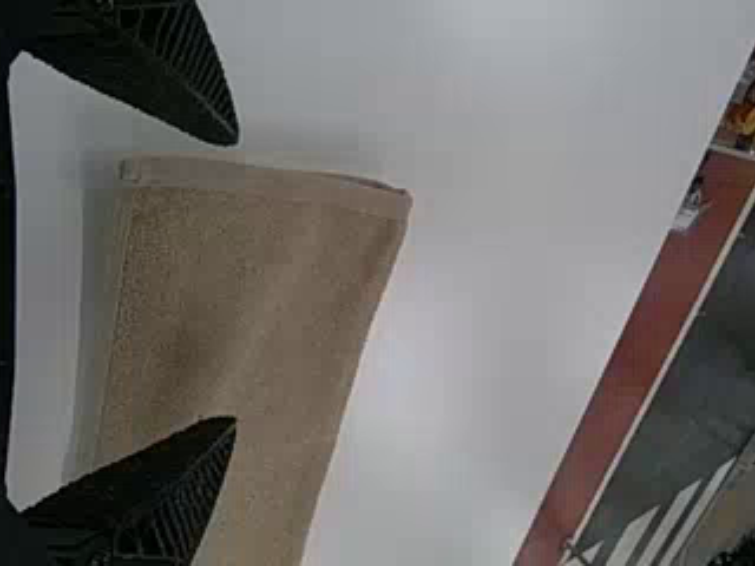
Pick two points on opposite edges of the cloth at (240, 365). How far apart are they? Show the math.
Real size: about 15.4 cm
Endpoints: (110, 350), (353, 379)
Size in pixels = sqrt((353 - 110)^2 + (379 - 350)^2) = 245 px
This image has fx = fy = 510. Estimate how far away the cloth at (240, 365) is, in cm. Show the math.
Depth = focal length * real size / size in pixels = 510 * 15.4 / 245 = 32.1 cm
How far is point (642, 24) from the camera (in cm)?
41.4
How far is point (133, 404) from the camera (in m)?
0.295
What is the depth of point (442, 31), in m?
0.318
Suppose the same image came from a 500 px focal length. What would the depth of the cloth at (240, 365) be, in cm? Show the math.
Depth = focal length * real size / size in pixels = 500 * 15.4 / 245 = 31.4 cm
